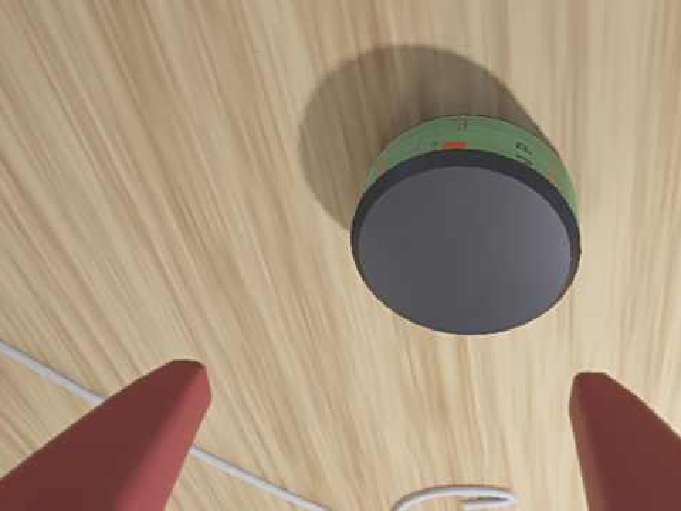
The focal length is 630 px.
the can @ (467,226) fingertip range	112 millimeters.
fingers to point (166,331) forward along the gripper's axis	164 millimeters.
jaw tips to point (671,207) forward along the gripper's axis	138 millimeters.
point (152,182) approach depth from the fingertips	154 millimeters.
point (671,207) side relative to gripper (left/right)	Right.
